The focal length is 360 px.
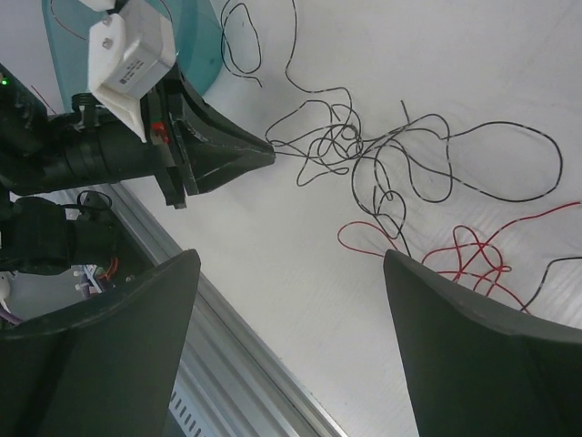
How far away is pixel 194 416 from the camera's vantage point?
1.362 ft

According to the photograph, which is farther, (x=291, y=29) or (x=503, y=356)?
(x=291, y=29)

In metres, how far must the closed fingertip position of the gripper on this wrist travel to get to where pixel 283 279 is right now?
0.224

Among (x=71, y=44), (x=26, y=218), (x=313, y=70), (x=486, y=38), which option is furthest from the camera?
(x=71, y=44)

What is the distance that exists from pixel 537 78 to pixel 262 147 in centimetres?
22.9

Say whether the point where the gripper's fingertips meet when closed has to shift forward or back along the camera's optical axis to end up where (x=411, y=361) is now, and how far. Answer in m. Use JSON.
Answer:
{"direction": "back", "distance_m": 0.030}

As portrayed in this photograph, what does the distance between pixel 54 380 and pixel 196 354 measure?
0.394 metres

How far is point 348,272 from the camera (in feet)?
1.091

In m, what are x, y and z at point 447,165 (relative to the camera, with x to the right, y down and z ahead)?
(0.129, -0.045, 0.298)

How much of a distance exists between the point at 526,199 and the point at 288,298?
226 mm

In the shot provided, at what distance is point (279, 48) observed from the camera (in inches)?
15.71

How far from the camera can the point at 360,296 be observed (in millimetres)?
325

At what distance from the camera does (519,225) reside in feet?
0.880

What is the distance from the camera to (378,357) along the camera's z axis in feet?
1.023

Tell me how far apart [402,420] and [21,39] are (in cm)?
75.9

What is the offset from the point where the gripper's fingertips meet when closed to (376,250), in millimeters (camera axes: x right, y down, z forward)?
(76, 11, 171)

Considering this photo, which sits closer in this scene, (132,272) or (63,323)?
(63,323)

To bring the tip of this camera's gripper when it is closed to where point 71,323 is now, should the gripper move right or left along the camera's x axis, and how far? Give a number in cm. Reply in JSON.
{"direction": "left", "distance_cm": 4.6}

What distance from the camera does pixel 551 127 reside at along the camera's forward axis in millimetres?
265

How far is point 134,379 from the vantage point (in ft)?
0.299

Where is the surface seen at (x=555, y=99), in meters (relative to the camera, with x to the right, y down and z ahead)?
(0.195, -0.089, 0.266)

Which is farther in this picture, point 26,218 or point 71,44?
point 71,44

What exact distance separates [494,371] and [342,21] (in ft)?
1.223

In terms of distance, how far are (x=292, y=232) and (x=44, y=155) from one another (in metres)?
0.220

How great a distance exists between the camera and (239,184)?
1.342 feet

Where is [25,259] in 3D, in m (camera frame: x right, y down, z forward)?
(-0.300, 0.045, 0.389)

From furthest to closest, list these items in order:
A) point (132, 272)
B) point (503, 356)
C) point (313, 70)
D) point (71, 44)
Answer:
point (71, 44) → point (132, 272) → point (313, 70) → point (503, 356)
